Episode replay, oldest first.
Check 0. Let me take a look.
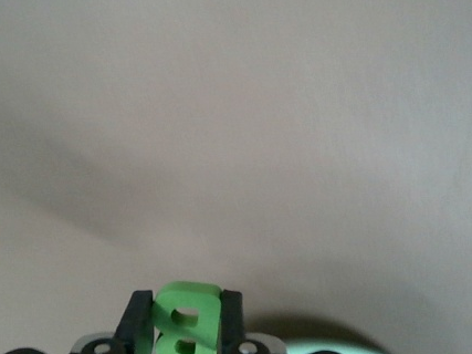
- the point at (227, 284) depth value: 251 mm
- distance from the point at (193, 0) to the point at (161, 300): 144 mm
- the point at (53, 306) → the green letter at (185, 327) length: 135 mm
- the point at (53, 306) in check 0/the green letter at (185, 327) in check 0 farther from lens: the point at (53, 306) in check 0
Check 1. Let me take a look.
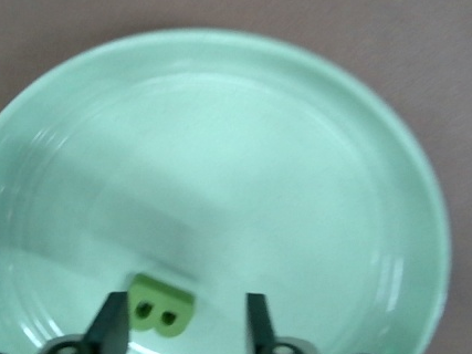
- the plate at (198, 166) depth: 176 mm
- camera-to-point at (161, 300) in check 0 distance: 150 mm
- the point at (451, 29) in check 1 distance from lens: 168 mm
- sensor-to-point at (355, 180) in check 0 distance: 240 mm
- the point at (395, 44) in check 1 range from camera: 169 mm
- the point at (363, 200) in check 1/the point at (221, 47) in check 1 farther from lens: the point at (363, 200) in check 1
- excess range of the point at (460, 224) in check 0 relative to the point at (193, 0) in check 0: 40 mm
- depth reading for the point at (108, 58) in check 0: 215 mm
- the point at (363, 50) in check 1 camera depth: 169 mm
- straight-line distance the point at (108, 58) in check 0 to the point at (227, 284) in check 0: 142 mm
